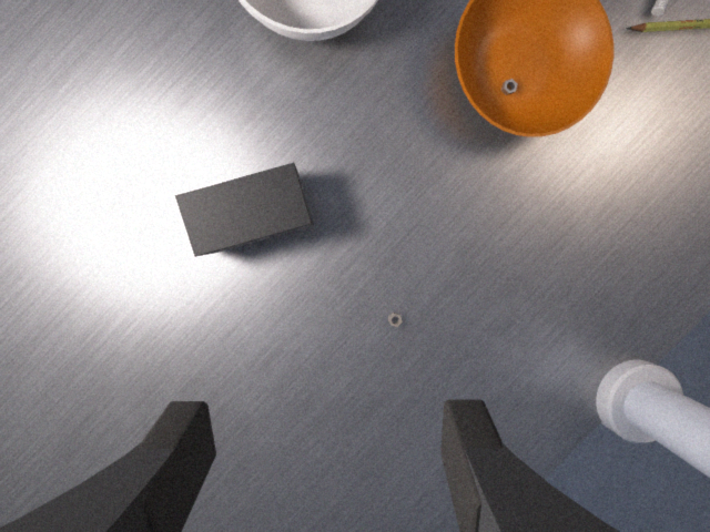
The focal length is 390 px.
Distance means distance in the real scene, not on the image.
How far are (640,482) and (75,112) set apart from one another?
1.849 m

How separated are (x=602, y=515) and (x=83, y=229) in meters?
1.757

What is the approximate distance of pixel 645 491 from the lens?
136.9 centimetres

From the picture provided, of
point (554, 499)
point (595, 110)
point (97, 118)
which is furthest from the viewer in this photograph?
point (595, 110)

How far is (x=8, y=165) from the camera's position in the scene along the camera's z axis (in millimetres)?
374

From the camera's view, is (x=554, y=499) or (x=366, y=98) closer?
(x=554, y=499)

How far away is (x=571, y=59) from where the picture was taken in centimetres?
39.5

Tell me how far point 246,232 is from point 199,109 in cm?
14.6

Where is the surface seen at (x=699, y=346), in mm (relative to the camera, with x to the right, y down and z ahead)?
(1185, 277, 1339)

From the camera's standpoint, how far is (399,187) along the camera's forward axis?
0.405 m

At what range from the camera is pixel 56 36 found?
36.8 cm

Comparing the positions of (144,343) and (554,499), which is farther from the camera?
(144,343)

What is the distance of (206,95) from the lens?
1.255ft

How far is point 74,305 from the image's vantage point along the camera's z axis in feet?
1.277

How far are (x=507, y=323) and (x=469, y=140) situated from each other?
200 millimetres

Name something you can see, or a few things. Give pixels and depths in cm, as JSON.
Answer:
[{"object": "nut", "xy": [395, 324], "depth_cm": 41.0}, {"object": "box", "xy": [244, 210], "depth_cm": 33.5}, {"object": "pencil", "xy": [671, 26], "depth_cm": 40.3}, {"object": "bowl", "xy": [537, 59], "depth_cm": 40.0}]

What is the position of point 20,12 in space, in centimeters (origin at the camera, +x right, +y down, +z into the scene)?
(-31.3, -23.7, 36.4)

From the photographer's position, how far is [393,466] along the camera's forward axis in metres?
0.429
